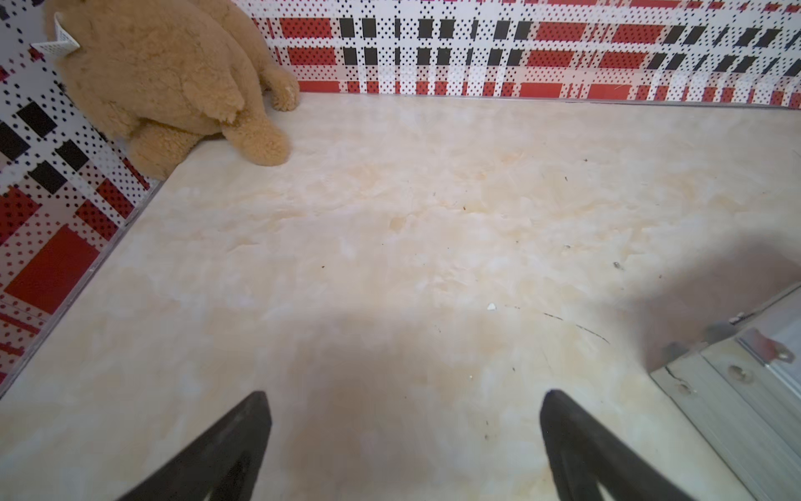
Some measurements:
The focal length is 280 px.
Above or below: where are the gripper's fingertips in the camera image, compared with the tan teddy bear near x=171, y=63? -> below
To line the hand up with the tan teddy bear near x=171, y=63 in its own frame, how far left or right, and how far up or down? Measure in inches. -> 7.2 inches left, 4.3 inches up
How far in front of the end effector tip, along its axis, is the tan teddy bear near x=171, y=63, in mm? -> approximately 199 millimeters
